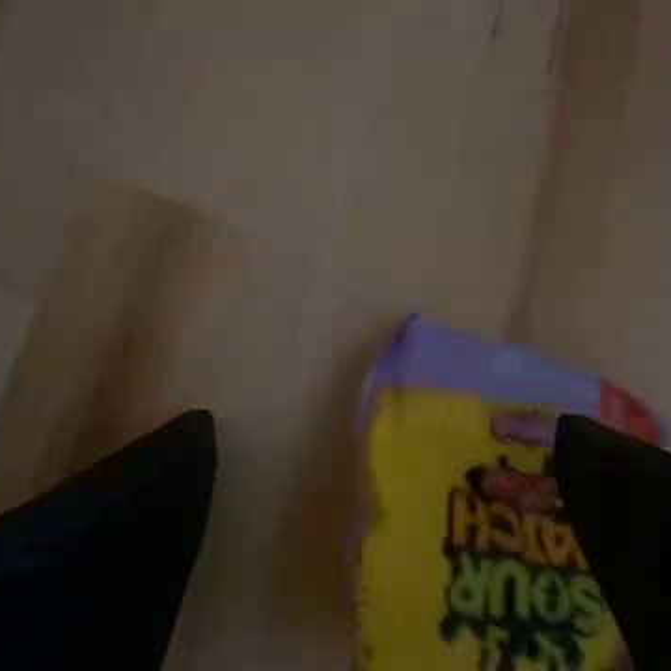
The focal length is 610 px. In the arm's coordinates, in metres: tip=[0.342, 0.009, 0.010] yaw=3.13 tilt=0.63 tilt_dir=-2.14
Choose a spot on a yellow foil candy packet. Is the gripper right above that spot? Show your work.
Yellow foil candy packet: pixel (478, 593)
Where the gripper would land: (391, 446)
Offset right in the image ≈ 0.013 m
Offset up in the image ≈ -0.025 m
Image right, in the arm's axes = (cos(yaw), sin(yaw)) = (cos(3.13), sin(3.13)) = (-1.000, 0.012)
Image up, in the arm's axes = (-sin(yaw), cos(yaw)) = (-0.012, -1.000)
Move = offset right × image right + offset up × image up = 0.013 × (-1.000, 0.012) + (-0.025) × (-0.012, -1.000) = (-0.013, 0.025) m
Goal = tip + move = (0.342, 0.009) + (-0.013, 0.025) = (0.329, 0.034) m
Distance to move = √((-0.013)² + 0.025²) = 0.028 m
Lined up (within 0.02 m)? 0.028 ≥ 0.02, so no
